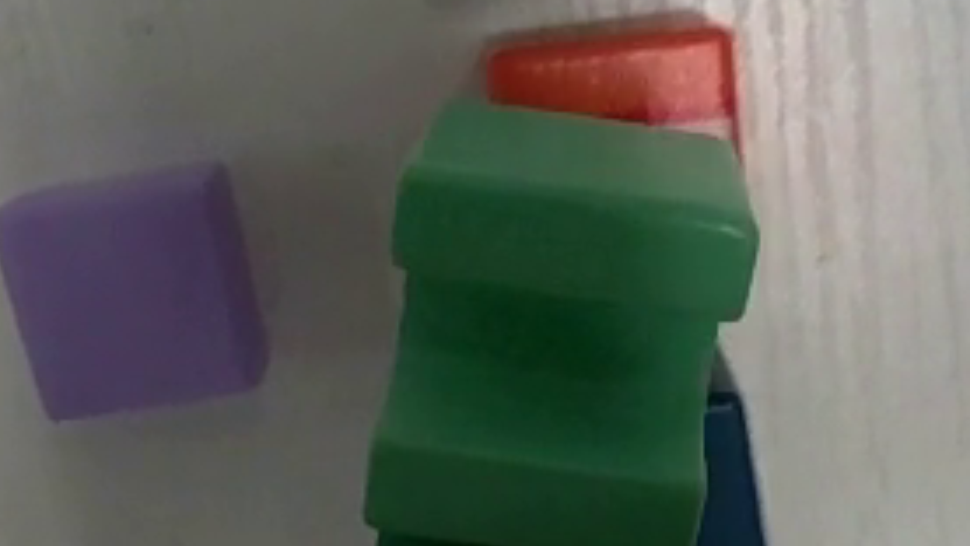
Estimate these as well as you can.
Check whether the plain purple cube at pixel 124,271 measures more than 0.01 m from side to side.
Yes.

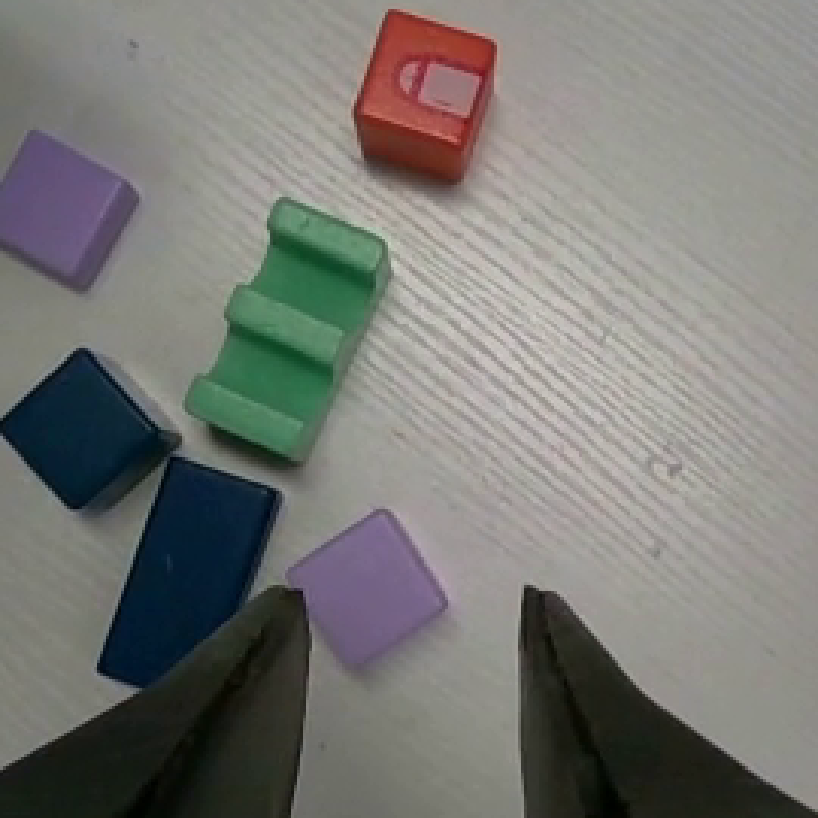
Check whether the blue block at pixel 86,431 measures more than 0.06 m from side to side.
No.

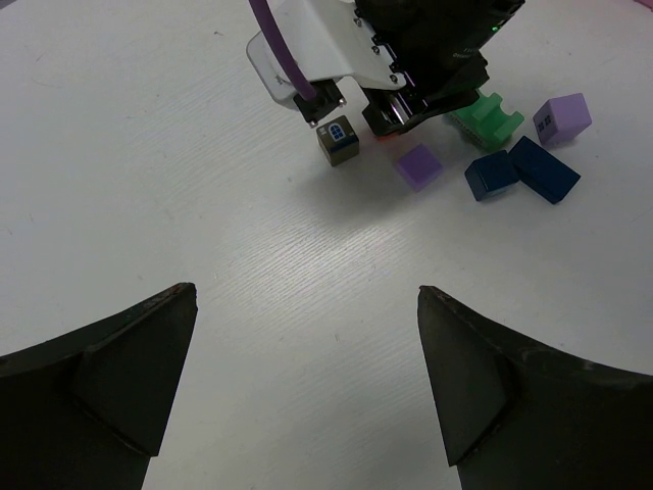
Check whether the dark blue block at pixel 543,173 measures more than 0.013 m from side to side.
Yes.

